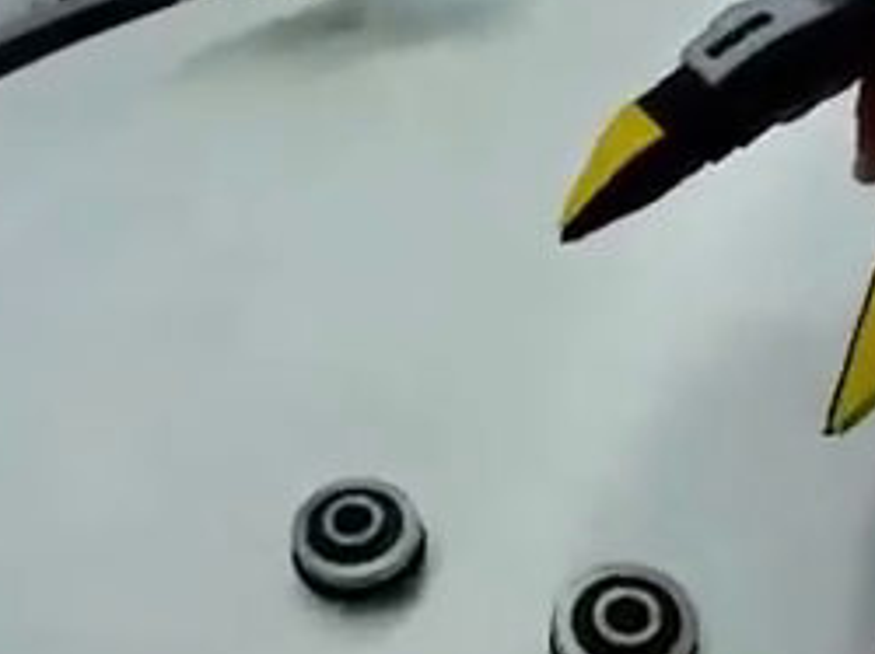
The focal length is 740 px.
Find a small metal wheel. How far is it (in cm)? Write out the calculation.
Pixel: (621, 634)
Edge pixels: (551, 634), (698, 634)
Size in the image = 698 - 551 = 147 px
Actual size ≈ 4.1 cm
Depth = focal length × actual size / size in the image = 740 × 4.1 / 147 = 20.6 cm
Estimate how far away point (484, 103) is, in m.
0.566
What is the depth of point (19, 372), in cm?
30.6
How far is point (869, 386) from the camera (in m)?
0.175
